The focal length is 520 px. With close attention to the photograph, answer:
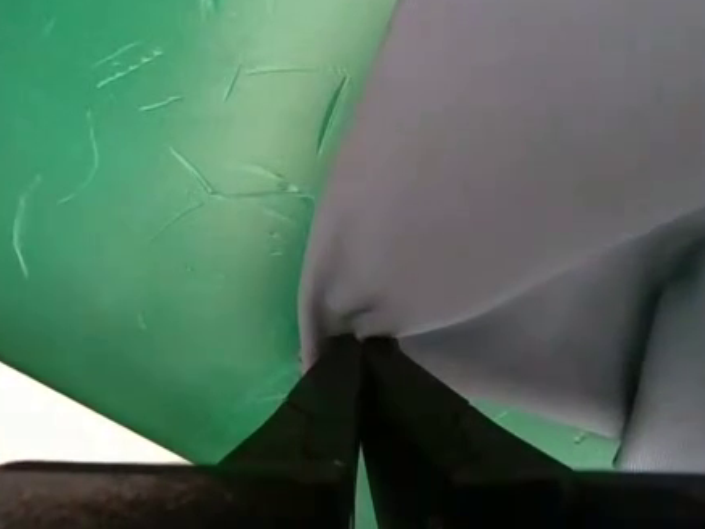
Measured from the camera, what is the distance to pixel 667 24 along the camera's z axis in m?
0.096

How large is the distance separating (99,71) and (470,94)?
6.9 centimetres

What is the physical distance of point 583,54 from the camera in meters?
0.097

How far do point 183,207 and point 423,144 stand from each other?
48 mm

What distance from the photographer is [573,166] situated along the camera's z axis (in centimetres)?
10.1

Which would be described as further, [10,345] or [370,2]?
[10,345]

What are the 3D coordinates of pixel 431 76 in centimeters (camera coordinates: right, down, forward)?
(1.4, -3.4, 9.8)

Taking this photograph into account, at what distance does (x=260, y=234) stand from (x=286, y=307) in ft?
0.052

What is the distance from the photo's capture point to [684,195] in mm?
100

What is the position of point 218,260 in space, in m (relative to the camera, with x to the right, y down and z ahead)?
(-0.027, -0.001, 0.104)

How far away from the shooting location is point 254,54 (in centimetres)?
9.3

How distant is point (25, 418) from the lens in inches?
3.66

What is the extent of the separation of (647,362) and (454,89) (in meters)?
0.064

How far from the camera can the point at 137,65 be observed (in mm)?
93

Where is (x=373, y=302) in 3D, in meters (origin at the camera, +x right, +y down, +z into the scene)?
(0.004, 0.007, 0.104)

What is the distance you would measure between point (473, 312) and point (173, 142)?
6.7 centimetres

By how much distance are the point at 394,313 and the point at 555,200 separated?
37mm

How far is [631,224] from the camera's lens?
0.102 metres

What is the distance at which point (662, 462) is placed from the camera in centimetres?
10.9
